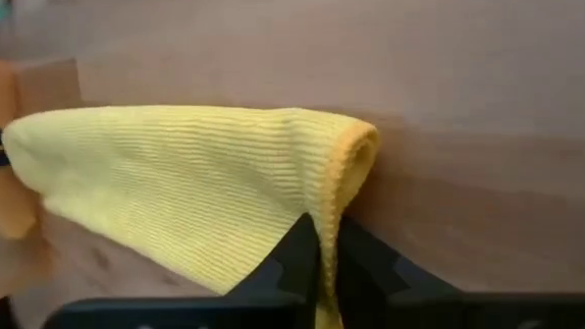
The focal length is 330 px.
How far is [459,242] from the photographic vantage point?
0.09 meters

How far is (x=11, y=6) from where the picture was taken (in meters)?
0.30

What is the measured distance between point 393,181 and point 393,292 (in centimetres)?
4.4

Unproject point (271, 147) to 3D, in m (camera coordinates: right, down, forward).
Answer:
(-0.007, -0.006, 0.106)

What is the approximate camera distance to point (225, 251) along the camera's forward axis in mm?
138

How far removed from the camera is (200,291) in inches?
6.85

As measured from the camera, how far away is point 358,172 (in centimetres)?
9.6

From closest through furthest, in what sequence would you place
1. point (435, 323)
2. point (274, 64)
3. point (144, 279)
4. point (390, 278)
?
point (435, 323), point (390, 278), point (274, 64), point (144, 279)

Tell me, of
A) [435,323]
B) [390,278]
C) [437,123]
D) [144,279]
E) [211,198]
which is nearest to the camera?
[435,323]

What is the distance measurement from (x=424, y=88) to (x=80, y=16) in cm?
22.6

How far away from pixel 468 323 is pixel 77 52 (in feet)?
0.88

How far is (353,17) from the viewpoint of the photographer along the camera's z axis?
9.7 centimetres

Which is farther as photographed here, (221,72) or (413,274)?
(221,72)

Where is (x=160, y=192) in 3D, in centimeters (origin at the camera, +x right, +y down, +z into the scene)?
(-6.6, 1.4, 16.4)

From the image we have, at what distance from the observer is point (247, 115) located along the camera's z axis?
11.6cm

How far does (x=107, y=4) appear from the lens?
18.9 cm

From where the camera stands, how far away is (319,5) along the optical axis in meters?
0.10

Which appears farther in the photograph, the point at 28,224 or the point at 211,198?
the point at 28,224

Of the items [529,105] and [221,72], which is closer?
[529,105]

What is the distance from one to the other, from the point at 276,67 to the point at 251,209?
0.05 meters

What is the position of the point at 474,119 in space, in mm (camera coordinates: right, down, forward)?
(45, -11, 80)

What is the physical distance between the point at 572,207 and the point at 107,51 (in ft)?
0.74

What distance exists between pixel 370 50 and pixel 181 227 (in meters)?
0.12
